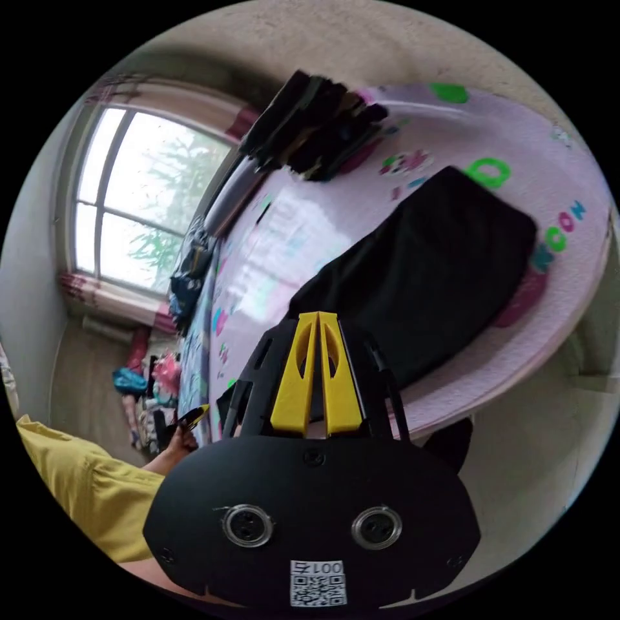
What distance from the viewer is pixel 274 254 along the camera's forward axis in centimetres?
58.3

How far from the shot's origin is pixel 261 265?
25.01 inches

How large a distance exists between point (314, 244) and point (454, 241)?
0.323 m

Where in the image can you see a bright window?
(135, 201)

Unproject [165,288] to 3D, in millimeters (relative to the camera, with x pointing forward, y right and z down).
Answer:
(2277, -2259, -453)

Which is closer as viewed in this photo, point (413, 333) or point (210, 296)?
point (413, 333)

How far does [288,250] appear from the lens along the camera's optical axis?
0.521 metres

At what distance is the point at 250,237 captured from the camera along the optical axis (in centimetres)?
84.0

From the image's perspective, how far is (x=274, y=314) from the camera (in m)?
0.488

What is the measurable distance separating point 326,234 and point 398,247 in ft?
0.714

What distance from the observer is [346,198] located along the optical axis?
388 millimetres

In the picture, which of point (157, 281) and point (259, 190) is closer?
point (259, 190)

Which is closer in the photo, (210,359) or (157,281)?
(210,359)

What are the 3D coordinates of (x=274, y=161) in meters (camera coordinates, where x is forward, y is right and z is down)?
(0.383, -0.098, -0.425)

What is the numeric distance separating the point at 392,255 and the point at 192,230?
67.83 inches

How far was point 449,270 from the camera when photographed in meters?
0.184

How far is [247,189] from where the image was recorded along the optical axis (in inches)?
44.40

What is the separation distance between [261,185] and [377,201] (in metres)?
1.126
